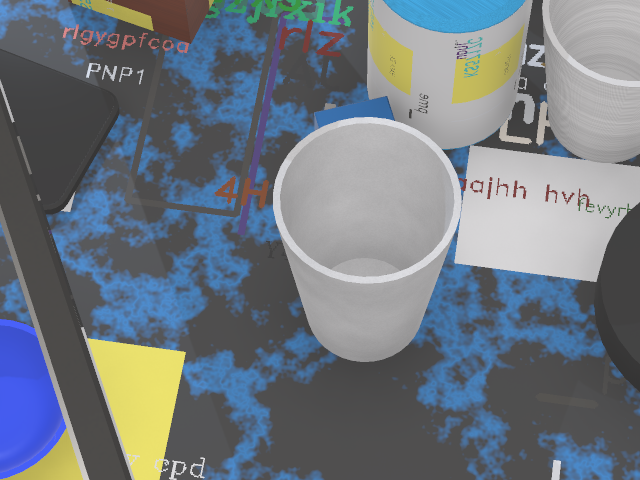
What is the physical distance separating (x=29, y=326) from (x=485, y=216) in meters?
0.220

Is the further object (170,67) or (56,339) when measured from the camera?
(170,67)

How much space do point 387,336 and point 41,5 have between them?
266 mm

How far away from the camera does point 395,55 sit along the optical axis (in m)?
0.779

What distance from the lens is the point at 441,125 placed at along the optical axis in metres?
0.815

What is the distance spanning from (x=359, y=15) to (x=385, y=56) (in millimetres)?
93

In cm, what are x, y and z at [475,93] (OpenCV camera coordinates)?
(7.1, -6.7, 79.3)

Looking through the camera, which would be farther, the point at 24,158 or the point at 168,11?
the point at 168,11

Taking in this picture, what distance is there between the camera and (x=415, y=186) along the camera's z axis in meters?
0.746

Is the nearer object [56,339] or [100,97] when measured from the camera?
[56,339]

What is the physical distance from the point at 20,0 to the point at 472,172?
249 mm

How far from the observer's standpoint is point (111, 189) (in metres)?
0.833

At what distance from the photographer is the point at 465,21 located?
74.3 cm

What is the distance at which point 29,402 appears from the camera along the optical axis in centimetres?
77.9

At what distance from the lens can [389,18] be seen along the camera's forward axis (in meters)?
0.759

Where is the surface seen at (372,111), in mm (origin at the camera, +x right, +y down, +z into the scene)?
(25, -60, 809)

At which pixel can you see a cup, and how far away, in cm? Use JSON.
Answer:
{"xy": [366, 228], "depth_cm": 78.9}

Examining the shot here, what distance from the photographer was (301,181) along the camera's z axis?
2.405ft
